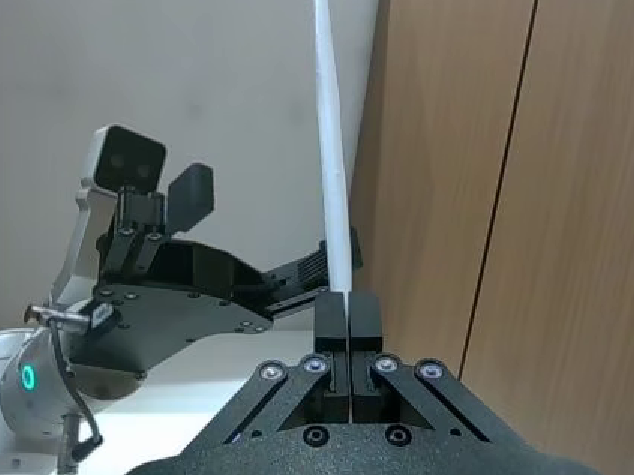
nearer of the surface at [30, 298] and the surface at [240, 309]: The surface at [240, 309]
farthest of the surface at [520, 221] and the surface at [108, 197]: The surface at [520, 221]
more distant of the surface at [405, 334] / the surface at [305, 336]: The surface at [305, 336]
